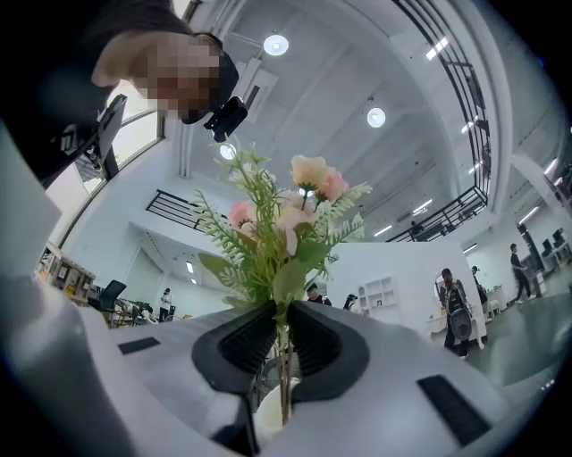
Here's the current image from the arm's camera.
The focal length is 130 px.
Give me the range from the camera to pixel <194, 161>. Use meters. 3.384 m
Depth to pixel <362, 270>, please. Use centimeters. 306.0 cm
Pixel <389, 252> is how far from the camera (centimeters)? 266.2 cm
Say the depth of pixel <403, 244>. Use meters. 2.442 m
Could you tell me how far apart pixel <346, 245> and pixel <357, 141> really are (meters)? 3.118 m
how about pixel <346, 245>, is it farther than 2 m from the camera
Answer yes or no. yes
